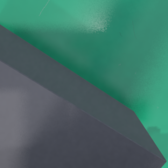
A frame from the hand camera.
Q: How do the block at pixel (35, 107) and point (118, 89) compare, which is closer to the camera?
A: block at pixel (35, 107)
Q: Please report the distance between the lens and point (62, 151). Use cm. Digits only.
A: 7.2
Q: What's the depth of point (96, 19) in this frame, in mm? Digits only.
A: 114
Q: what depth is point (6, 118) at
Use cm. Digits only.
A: 6.9
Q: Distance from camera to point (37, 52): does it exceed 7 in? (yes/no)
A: no
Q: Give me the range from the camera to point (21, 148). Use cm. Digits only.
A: 7.2
